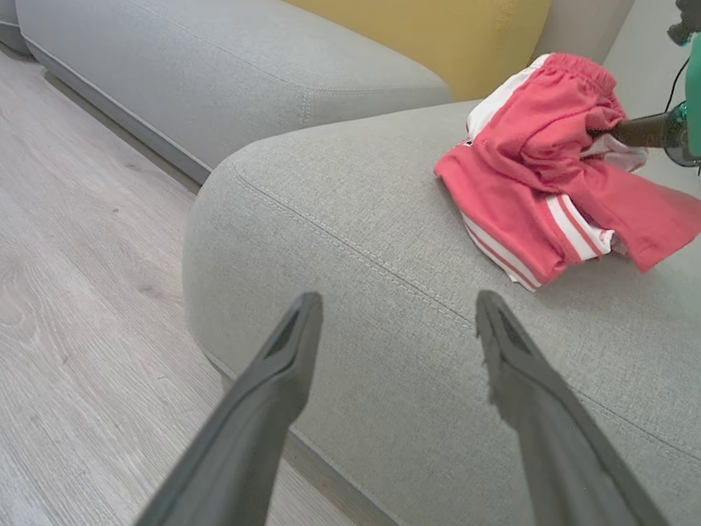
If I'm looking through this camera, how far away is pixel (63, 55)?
109.4 cm
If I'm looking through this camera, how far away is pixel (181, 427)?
52.5 cm
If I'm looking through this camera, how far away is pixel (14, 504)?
43.2 cm
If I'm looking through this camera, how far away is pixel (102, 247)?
75.3 cm
